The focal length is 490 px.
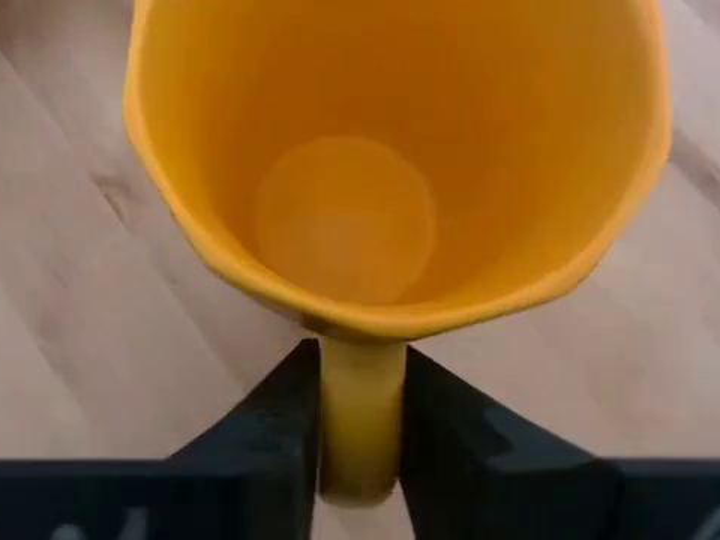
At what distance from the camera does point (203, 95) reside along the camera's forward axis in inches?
3.72

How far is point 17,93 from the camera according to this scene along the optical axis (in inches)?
6.62

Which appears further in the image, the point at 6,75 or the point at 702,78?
the point at 702,78

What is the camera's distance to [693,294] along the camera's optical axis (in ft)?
0.563

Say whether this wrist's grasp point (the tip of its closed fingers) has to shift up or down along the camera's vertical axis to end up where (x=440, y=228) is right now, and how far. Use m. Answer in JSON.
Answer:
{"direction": "up", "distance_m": 0.030}

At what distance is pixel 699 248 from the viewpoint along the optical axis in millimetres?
176

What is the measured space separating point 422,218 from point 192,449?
0.095 meters

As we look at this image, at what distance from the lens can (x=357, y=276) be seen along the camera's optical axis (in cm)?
13.2

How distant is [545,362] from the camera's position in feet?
0.534

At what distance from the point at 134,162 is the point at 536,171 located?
13.3cm

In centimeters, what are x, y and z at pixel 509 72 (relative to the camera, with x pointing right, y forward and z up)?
(3.2, 10.7, 4.2)

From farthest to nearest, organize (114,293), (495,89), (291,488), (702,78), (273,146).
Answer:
(702,78) → (114,293) → (273,146) → (495,89) → (291,488)

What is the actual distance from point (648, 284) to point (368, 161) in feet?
0.346

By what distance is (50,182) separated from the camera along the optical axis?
162 millimetres

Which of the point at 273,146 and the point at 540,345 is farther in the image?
the point at 540,345

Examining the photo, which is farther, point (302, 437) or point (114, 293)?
point (114, 293)

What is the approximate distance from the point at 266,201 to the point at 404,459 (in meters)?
0.077

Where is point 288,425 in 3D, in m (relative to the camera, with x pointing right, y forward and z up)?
(-0.010, 0.067, -0.021)

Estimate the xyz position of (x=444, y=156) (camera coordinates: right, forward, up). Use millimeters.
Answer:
(22, 131, 30)

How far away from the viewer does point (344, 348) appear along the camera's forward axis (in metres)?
0.083

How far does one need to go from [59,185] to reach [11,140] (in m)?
0.026

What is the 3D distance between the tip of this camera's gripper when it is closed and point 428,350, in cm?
5.7

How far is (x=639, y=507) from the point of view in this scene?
4.0 cm

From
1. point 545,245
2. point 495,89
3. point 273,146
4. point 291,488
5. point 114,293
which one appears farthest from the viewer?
point 114,293

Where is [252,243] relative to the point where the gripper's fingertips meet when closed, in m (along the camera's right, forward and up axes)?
(-0.029, 0.018, 0.026)

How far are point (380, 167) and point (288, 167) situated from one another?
26 mm

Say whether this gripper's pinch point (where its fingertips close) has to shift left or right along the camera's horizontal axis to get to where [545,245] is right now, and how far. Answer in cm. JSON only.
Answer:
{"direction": "right", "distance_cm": 3.2}
